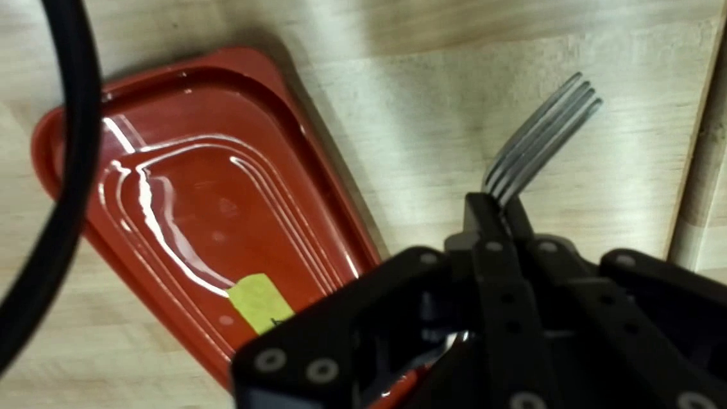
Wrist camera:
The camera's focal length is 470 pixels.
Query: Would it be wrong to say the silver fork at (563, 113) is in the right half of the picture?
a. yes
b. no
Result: b. no
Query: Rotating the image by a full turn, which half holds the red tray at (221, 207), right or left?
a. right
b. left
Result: b. left
